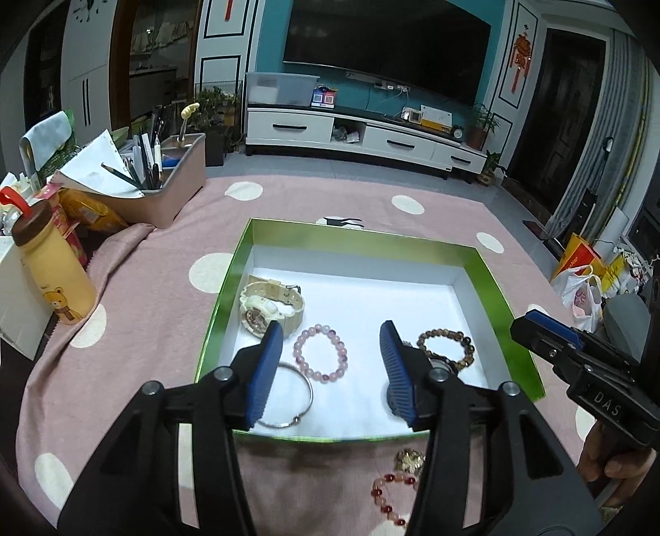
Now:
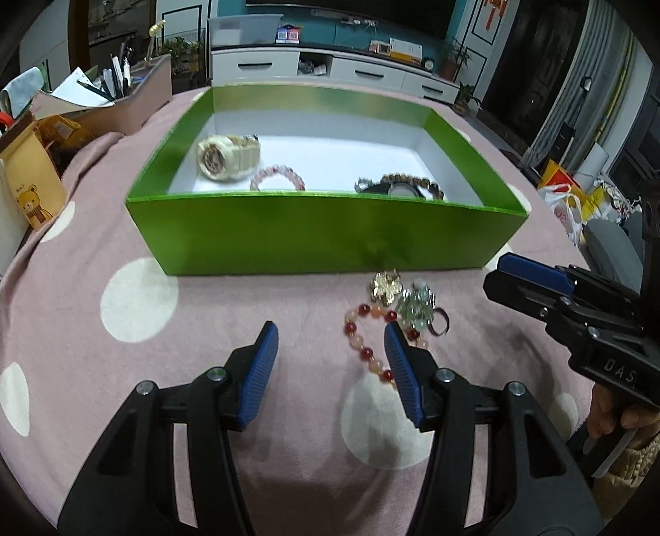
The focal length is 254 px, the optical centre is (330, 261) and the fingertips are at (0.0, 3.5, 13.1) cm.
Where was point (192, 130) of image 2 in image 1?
[237, 274]
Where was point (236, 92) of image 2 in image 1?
[279, 230]
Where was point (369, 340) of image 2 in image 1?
[390, 499]
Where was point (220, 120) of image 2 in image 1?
[259, 252]
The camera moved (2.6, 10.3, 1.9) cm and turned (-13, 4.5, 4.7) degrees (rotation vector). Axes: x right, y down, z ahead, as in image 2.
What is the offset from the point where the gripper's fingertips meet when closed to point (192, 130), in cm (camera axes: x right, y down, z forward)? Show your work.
Match in image 1: (237, 274)
Lens distortion: too large to triangulate
Estimated depth: about 18.6 cm
Right of the camera: about -12.7 cm
Down from the camera: about -12.1 cm
From the fingertips = (right, down, depth) - fingertips = (-12.7, -12.1, 18.6) - (0.0, 3.5, 13.1) = (-12.7, -15.6, 5.5) cm
Would the fingertips close on that exact spot? no
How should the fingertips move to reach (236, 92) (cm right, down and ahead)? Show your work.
Match in image 1: (279, 230)
Lens distortion: too large to triangulate
Estimated depth: about 22.3 cm
Right of the camera: about -10.4 cm
Down from the camera: about -18.9 cm
From the fingertips = (right, down, depth) - fingertips = (-10.4, -18.9, 22.3) - (0.0, 3.5, 13.1) = (-10.4, -22.4, 9.2) cm
Would the fingertips close on that exact spot? no
